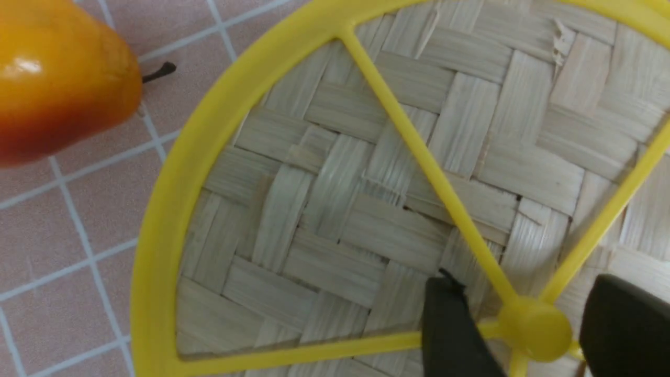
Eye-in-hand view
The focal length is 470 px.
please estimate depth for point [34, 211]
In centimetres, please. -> 22.5 centimetres.
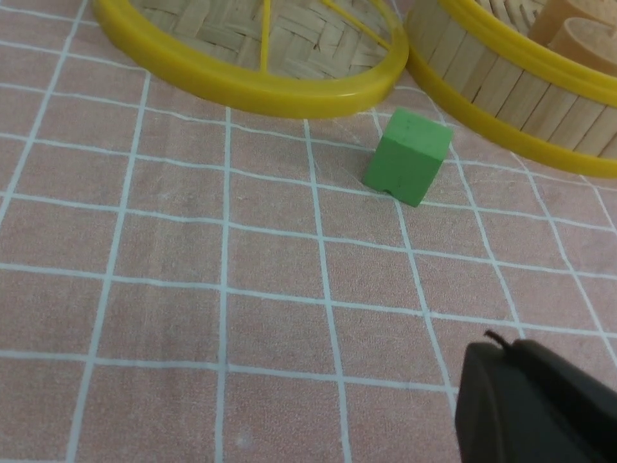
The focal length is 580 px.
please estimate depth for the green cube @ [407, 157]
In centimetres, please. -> 31.0 centimetres.
